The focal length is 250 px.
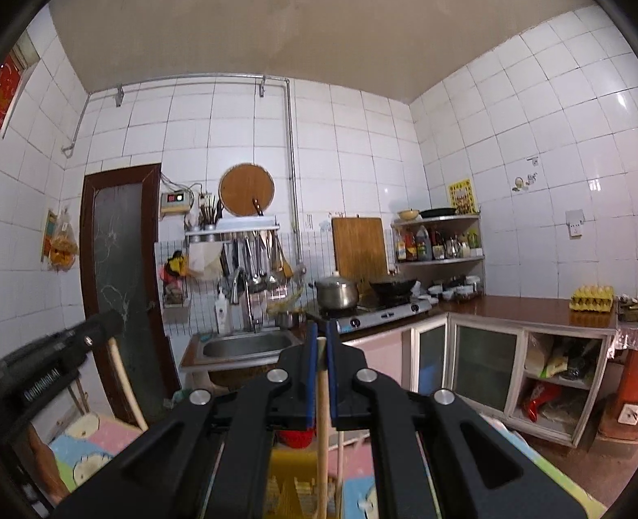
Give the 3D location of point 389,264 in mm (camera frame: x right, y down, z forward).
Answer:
(566, 39, 1960)

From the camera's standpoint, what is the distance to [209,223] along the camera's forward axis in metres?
1.42

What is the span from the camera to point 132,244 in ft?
4.27

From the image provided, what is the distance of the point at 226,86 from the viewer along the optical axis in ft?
5.03

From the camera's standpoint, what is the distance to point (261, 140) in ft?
5.35

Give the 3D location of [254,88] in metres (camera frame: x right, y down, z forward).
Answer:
(-0.514, -1.359, 1.616)

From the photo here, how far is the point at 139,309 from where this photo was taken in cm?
130.4

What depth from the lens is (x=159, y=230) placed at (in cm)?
135.8

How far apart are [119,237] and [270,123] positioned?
1346 millimetres

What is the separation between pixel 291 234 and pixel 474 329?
131.7 cm

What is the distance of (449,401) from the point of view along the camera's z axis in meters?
0.06

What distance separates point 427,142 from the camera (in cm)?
211.1

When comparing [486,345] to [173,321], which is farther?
[173,321]

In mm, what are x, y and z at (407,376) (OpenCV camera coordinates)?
(530, 699, 1322)

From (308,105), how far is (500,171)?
1604 mm

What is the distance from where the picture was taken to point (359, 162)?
6.317ft

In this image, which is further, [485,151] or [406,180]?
[406,180]

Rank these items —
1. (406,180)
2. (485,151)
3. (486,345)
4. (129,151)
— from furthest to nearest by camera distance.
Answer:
(406,180)
(485,151)
(129,151)
(486,345)

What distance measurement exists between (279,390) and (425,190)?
247.3cm

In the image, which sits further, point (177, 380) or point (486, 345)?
point (177, 380)

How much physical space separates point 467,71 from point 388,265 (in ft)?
6.29

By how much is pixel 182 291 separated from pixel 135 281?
0.41 m

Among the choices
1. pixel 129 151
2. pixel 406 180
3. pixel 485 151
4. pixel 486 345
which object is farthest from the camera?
pixel 406 180
